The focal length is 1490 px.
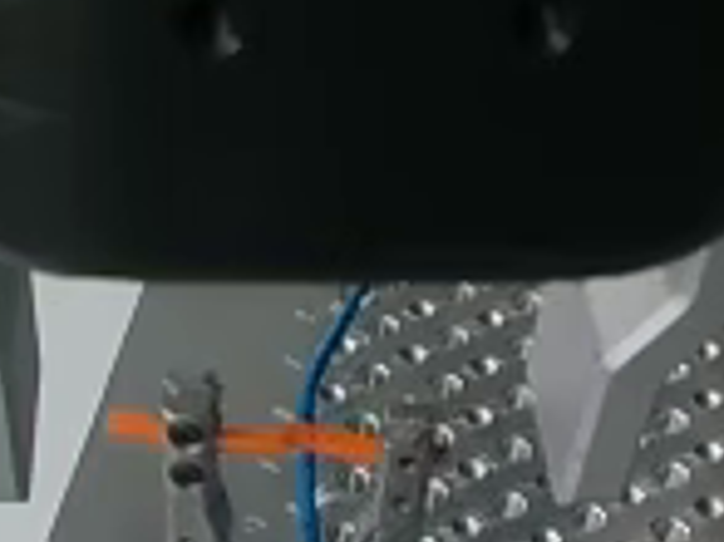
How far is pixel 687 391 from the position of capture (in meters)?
0.424

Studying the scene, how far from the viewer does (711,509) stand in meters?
0.396

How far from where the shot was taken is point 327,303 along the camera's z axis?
1.448ft

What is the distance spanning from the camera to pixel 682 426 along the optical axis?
16.43 inches
